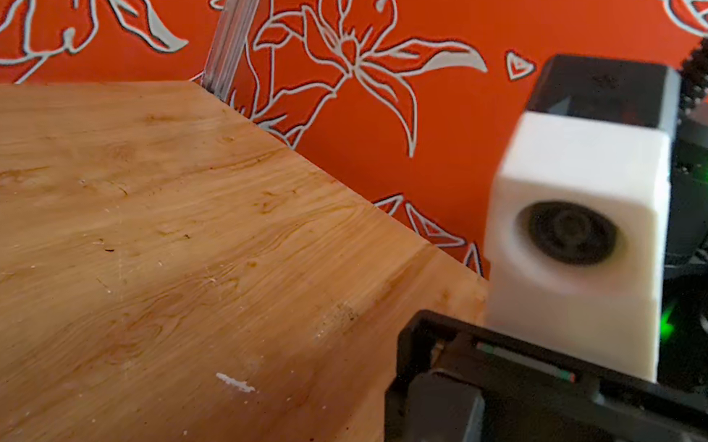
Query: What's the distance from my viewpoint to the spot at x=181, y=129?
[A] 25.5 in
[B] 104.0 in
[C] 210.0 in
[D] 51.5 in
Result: A
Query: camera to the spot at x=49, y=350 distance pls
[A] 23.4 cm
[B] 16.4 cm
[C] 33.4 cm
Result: C
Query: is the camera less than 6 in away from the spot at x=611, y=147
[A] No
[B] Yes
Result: B
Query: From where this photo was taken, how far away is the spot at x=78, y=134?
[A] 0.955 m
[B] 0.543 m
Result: B
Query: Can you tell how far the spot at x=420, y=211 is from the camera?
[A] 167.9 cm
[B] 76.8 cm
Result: B
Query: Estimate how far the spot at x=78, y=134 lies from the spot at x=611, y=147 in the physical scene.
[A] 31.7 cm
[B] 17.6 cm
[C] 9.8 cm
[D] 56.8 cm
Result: D
